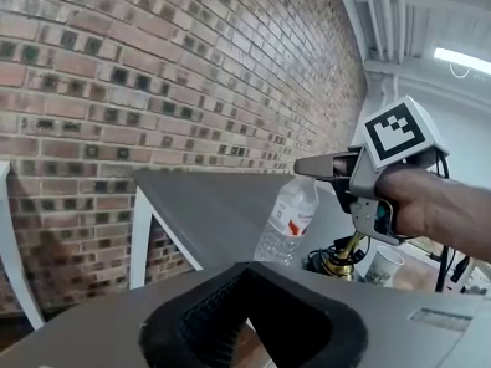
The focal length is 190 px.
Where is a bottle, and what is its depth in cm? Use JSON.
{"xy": [293, 208], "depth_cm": 29.0}
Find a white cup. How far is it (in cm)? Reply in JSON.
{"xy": [388, 260], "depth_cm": 32.6}
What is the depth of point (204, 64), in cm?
65.8
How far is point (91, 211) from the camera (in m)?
0.54
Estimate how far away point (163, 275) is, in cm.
88.5
